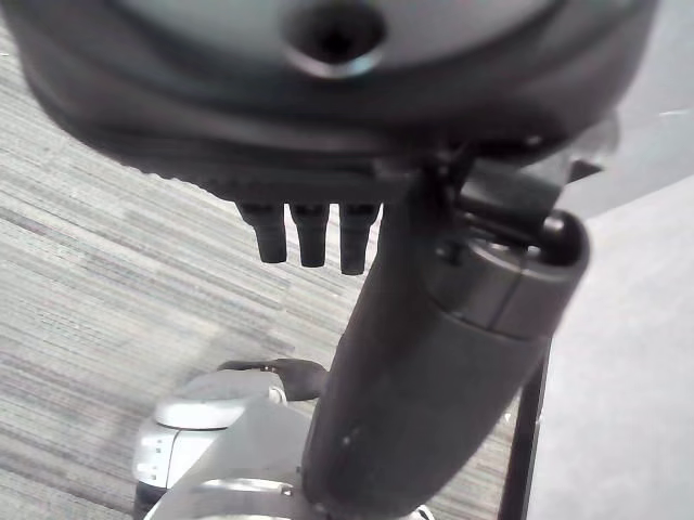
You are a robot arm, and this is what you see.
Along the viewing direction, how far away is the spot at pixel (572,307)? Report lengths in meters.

0.733 m

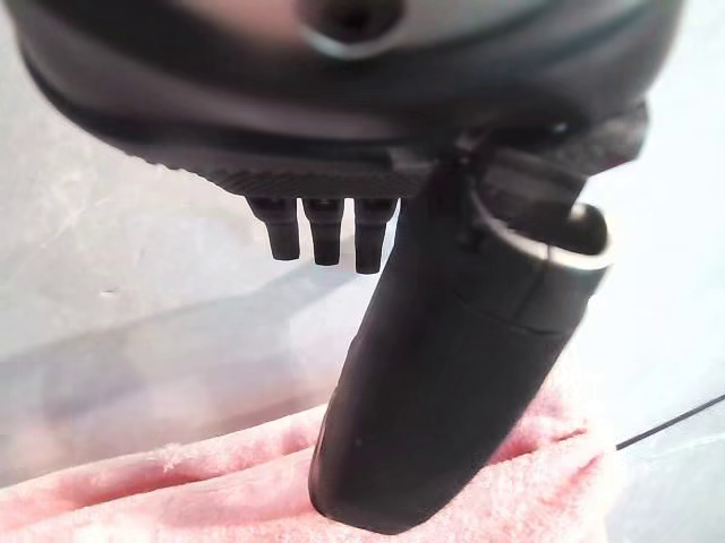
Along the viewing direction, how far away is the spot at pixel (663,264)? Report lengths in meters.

0.254 m

